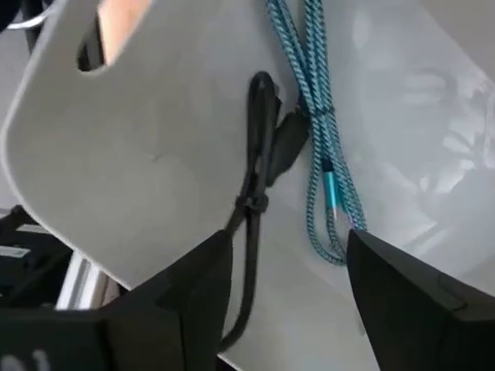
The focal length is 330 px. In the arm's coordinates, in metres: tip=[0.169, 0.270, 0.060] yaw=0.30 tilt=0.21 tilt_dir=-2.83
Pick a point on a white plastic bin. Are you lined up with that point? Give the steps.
White plastic bin: at (492, 153)
Spot straight below the gripper: (304, 180)
Error right in the image: about 0.084 m
Error up in the image: about 0.017 m
Image right, in the arm's axes = (cos(yaw), sin(yaw)) = (cos(0.30), sin(0.30)) = (0.955, 0.296)
Image up, in the arm's axes = (-sin(yaw), cos(yaw)) = (-0.296, 0.955)
Move = error right * image right + error up * image up = 0.084 * (0.955, 0.296) + 0.017 * (-0.296, 0.955) = (0.075, 0.041) m
Target = tip + move = (0.169, 0.270) + (0.075, 0.041) = (0.244, 0.311) m
Length of the move = sqrt(0.075^2 + 0.041^2) = 0.085 m
Lined up (within 0.02 m)? 0.085 >= 0.02, so no
